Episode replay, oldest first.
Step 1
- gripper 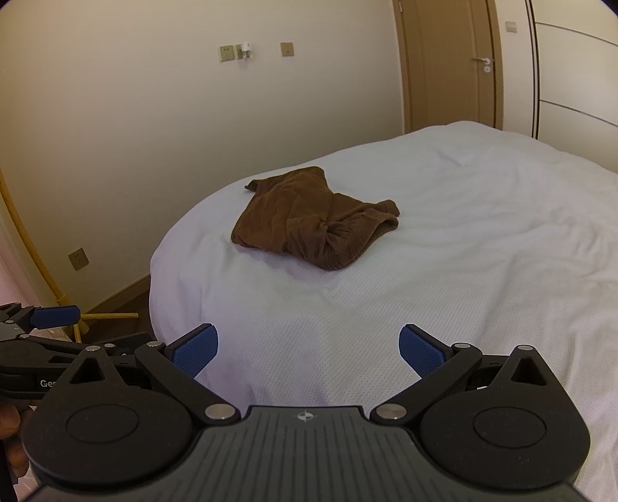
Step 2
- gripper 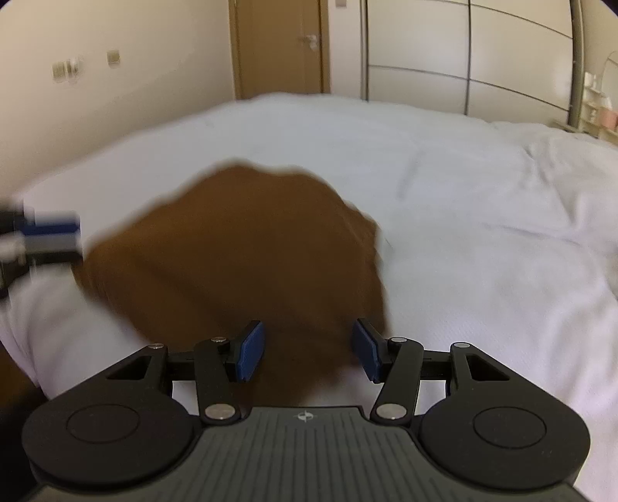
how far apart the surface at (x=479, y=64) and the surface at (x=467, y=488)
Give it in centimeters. 236.0 centimeters
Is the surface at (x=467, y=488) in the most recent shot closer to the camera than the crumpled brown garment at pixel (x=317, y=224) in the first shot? yep
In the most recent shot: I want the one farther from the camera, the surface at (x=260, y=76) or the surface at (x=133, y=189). the surface at (x=260, y=76)
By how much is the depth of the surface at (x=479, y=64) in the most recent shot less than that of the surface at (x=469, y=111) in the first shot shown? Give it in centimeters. 44.5 centimeters
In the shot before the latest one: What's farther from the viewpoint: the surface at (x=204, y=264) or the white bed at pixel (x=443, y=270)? the surface at (x=204, y=264)
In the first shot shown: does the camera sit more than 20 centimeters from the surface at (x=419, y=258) yep
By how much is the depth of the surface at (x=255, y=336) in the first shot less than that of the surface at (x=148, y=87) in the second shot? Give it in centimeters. 130.3 centimeters
